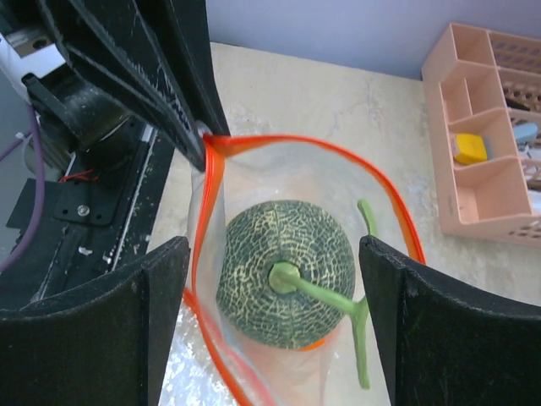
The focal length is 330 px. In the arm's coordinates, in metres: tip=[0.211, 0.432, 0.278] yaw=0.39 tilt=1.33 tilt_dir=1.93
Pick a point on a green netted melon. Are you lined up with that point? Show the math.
Green netted melon: at (293, 232)
Where the gripper would land if lowered vertically: (257, 284)
Error right in the image: about 0.024 m
Error up in the image: about 0.035 m
Image right, in the arm's axes = (cos(yaw), sin(yaw)) = (cos(0.39), sin(0.39)) = (0.925, 0.380)
Image up, in the arm's axes = (-sin(yaw), cos(yaw)) = (-0.380, 0.925)
Move = error right * image right + error up * image up = 0.024 * (0.925, 0.380) + 0.035 * (-0.380, 0.925) = (0.009, 0.041) m
New position = tip + move = (0.211, 0.432) + (0.009, 0.041) = (0.220, 0.473) m
Length of the move = sqrt(0.009^2 + 0.041^2) = 0.042 m
Lined up (within 0.02 m)? 0.042 >= 0.02, so no
